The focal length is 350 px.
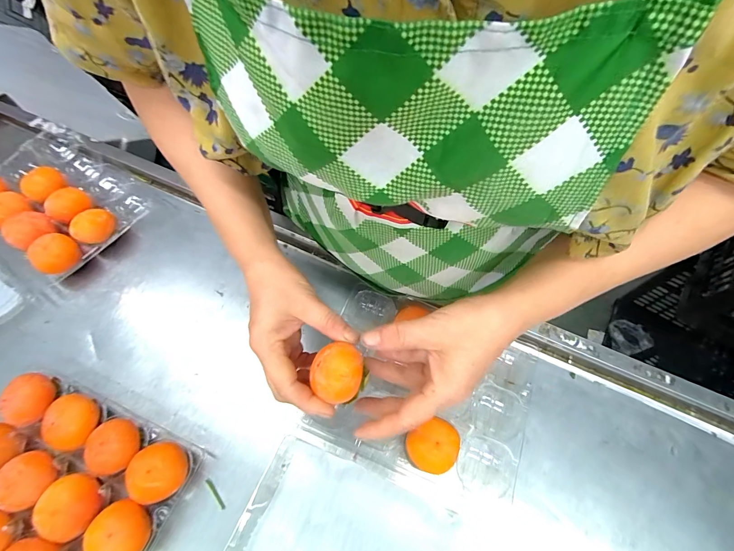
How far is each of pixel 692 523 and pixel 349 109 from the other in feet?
1.615

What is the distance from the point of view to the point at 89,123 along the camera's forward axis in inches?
35.80

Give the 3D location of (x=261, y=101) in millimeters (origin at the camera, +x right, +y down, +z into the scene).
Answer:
(-54, -88, 179)

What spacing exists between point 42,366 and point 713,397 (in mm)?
744

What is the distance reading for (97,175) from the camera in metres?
0.512

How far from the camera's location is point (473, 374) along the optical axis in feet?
0.803

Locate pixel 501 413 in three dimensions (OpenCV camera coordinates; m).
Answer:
(0.146, 0.149, 0.380)

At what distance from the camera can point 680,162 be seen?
0.186 m

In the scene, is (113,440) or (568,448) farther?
(568,448)

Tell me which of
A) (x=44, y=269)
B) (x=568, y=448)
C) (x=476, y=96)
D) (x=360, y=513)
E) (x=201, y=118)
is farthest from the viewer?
(x=44, y=269)

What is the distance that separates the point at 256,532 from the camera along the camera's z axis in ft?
1.009

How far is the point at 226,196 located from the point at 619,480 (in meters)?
0.473

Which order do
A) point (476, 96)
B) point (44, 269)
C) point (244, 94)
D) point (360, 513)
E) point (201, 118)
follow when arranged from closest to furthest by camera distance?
point (476, 96)
point (244, 94)
point (201, 118)
point (360, 513)
point (44, 269)

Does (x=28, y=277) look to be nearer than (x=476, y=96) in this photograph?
No

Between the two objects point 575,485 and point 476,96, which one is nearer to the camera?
point 476,96

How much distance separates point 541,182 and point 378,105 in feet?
0.286

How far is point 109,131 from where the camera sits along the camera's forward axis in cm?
95.4

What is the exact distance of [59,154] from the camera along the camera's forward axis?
0.521 metres

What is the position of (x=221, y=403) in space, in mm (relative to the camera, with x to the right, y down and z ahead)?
(-161, 142, 388)

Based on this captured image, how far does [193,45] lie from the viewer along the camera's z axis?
0.689ft

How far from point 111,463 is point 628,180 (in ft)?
1.477

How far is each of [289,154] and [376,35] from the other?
0.272ft

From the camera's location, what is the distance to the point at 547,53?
13.4 centimetres
